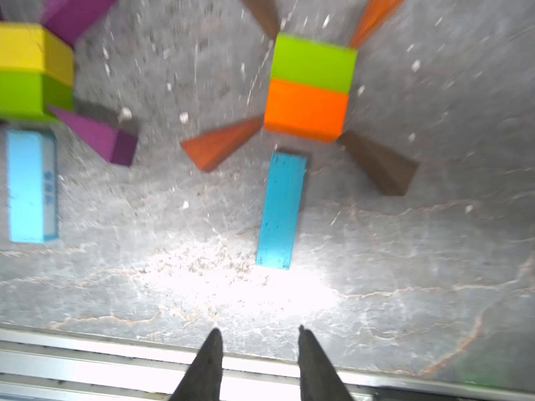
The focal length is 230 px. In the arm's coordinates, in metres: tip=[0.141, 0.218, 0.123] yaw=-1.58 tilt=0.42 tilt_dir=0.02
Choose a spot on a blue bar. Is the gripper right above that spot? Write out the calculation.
Blue bar: pixel (282, 211)
Where the gripper would land: (267, 265)
Offset right in the image ≈ 0.012 m
Offset up in the image ≈ 0.043 m
Image right, in the arm's axes = (cos(yaw), sin(yaw)) = (cos(-1.58), sin(-1.58)) = (-0.009, -1.000)
Image up, in the arm's axes = (-sin(yaw), cos(yaw)) = (1.000, -0.009)
Move = offset right × image right + offset up × image up = 0.012 × (-0.009, -1.000) + 0.043 × (1.000, -0.009) = (0.043, -0.012) m
Target = tip + move = (0.141, 0.218) + (0.043, -0.012) = (0.184, 0.206) m
Distance to move = √(0.043² + (-0.012)²) = 0.045 m
Lined up (within 0.02 m)? 0.045 ≥ 0.02, so no
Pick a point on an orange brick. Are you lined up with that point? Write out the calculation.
Orange brick: pixel (305, 109)
Where the gripper would land: (267, 265)
Offset right in the image ≈ 0.027 m
Offset up in the image ≈ 0.115 m
Image right, in the arm's axes = (cos(yaw), sin(yaw)) = (cos(-1.58), sin(-1.58)) = (-0.009, -1.000)
Image up, in the arm's axes = (-sin(yaw), cos(yaw)) = (1.000, -0.009)
Move = offset right × image right + offset up × image up = 0.027 × (-0.009, -1.000) + 0.115 × (1.000, -0.009) = (0.115, -0.028) m
Target = tip + move = (0.141, 0.218) + (0.115, -0.028) = (0.256, 0.190) m
Distance to move = √(0.115² + (-0.028)²) = 0.118 m
Lined up (within 0.02 m)? 0.118 ≥ 0.02, so no
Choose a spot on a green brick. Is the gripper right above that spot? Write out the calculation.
Green brick: pixel (315, 62)
Where the gripper would land: (267, 265)
Offset right in the image ≈ 0.034 m
Offset up in the image ≈ 0.146 m
Image right, in the arm's axes = (cos(yaw), sin(yaw)) = (cos(-1.58), sin(-1.58)) = (-0.009, -1.000)
Image up, in the arm's axes = (-sin(yaw), cos(yaw)) = (1.000, -0.009)
Move = offset right × image right + offset up × image up = 0.034 × (-0.009, -1.000) + 0.146 × (1.000, -0.009) = (0.146, -0.035) m
Target = tip + move = (0.141, 0.218) + (0.146, -0.035) = (0.287, 0.183) m
Distance to move = √(0.146² + (-0.035)²) = 0.150 m
Lined up (within 0.02 m)? 0.150 ≥ 0.02, so no
